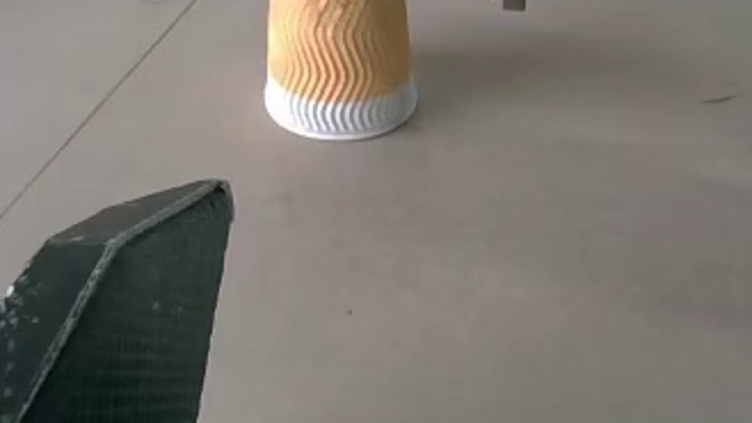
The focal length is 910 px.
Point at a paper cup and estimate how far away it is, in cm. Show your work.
Pixel: (341, 83)
Endpoints: (270, 21), (405, 21)
Apparent size = 405 - 270 = 135 px
Physical size ≈ 5.6 cm
Distance = focal length * physical size / apparent size = 910 * 5.6 / 135 = 37.7 cm
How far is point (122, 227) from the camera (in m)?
0.080
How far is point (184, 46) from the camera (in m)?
0.449
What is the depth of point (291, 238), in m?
0.349
